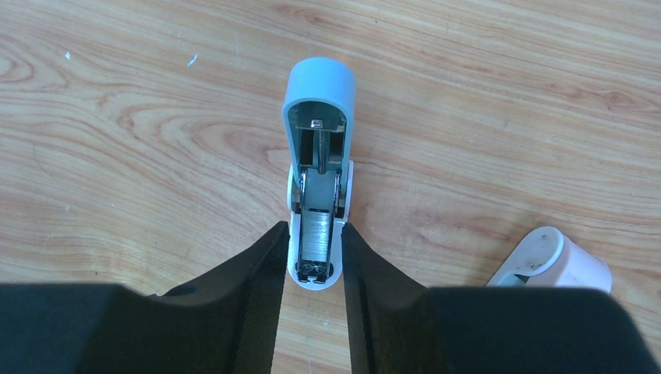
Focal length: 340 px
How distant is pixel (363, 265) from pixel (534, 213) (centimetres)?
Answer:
About 11.6 cm
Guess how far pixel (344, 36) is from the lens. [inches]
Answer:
About 6.3 in
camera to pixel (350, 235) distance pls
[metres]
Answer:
About 0.125 m
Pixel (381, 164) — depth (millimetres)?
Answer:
About 166 mm
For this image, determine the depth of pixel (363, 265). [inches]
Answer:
About 3.7 in
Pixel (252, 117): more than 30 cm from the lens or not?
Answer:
No
